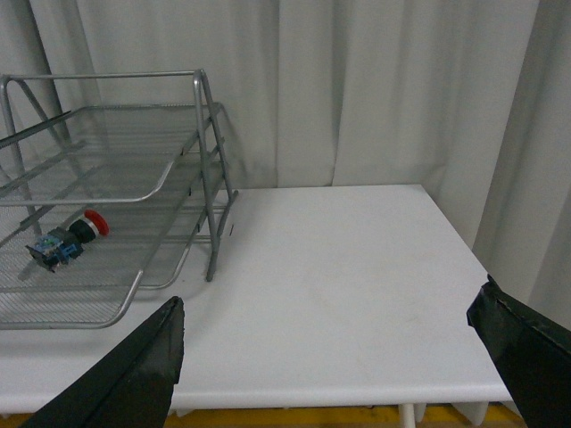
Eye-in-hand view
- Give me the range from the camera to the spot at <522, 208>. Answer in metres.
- 0.671m
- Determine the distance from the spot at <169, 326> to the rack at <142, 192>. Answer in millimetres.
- 336mm
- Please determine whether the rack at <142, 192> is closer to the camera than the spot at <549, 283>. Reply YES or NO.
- YES
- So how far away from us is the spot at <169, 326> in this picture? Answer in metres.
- 0.088m
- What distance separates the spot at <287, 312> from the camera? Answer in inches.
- 18.0in
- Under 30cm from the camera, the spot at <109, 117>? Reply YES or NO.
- NO
